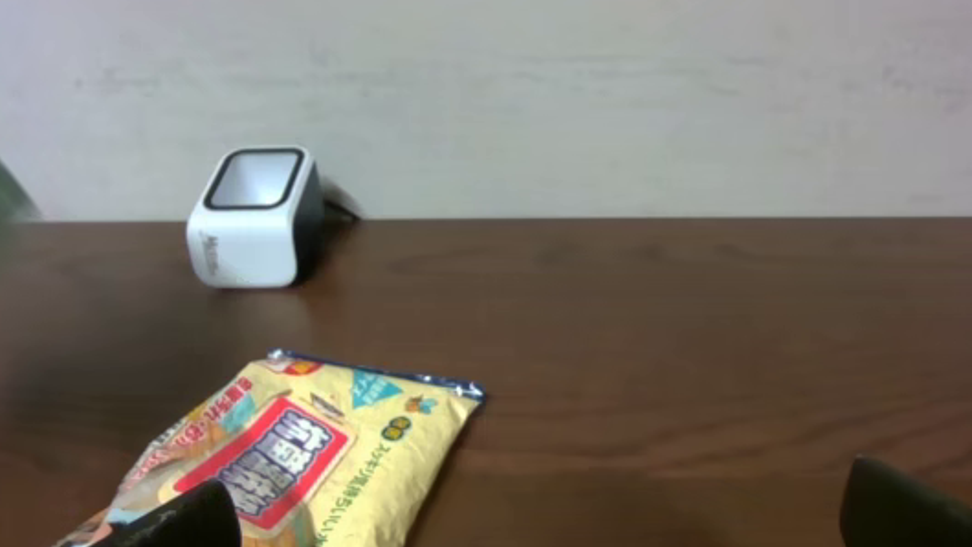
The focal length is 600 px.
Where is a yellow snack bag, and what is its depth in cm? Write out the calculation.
Location: (320, 437)
Endpoints: (175, 425), (404, 539)
Span in pixels = sqrt((404 - 175)^2 + (539 - 425)^2) = 256 px
Actual span ≈ 11.5 cm
Depth = focal length * actual span / span in pixels = 600 * 11.5 / 256 = 27.0 cm
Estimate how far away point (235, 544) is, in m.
0.095
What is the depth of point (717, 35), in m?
0.525
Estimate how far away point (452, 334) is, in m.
0.433
